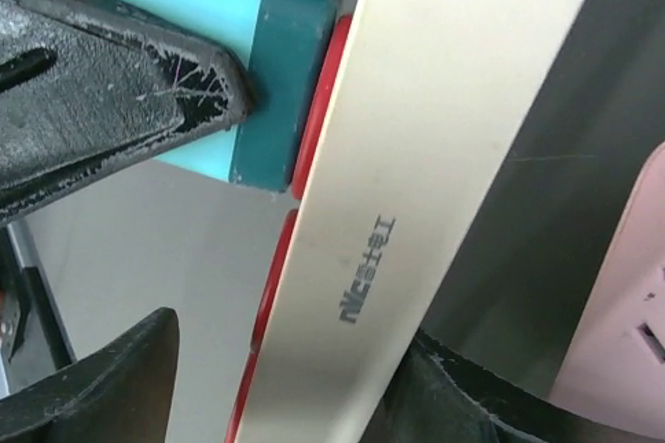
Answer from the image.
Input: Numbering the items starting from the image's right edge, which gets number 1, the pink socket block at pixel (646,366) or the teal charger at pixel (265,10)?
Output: the pink socket block
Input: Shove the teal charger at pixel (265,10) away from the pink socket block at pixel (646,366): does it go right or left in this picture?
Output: left
